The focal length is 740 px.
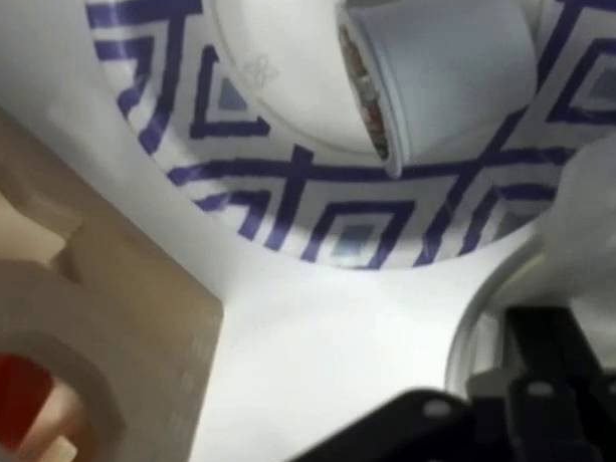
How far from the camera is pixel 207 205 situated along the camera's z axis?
214 millimetres

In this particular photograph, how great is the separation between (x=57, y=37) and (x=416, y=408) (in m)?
0.17

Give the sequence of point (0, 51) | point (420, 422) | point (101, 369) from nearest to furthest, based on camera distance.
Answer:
point (420, 422), point (101, 369), point (0, 51)

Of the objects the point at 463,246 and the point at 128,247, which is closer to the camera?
the point at 463,246

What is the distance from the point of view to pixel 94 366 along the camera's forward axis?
0.19 meters

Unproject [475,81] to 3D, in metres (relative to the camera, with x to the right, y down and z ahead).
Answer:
(0.045, -0.040, 0.196)

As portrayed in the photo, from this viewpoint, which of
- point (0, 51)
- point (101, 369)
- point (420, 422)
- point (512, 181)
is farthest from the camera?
point (0, 51)

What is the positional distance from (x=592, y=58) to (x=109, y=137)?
0.15 meters

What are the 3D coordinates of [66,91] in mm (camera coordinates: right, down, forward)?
(-72, -42, 240)

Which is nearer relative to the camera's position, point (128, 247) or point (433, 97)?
point (433, 97)

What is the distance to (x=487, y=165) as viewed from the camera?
8.83 inches

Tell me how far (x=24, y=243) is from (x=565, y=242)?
0.15 m

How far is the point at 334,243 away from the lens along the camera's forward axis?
21.8 centimetres

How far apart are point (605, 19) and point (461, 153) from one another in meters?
0.06

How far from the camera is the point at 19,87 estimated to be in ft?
0.79

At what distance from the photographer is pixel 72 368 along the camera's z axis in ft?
0.62

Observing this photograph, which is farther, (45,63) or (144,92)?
(45,63)

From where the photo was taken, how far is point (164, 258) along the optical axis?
0.26m

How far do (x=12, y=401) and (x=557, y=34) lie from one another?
0.647 feet

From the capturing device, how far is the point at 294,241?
21.8 cm

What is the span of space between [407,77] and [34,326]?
110 millimetres

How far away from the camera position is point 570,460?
3.72 inches

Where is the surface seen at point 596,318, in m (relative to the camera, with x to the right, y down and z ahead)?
(0.065, 0.020, 0.159)
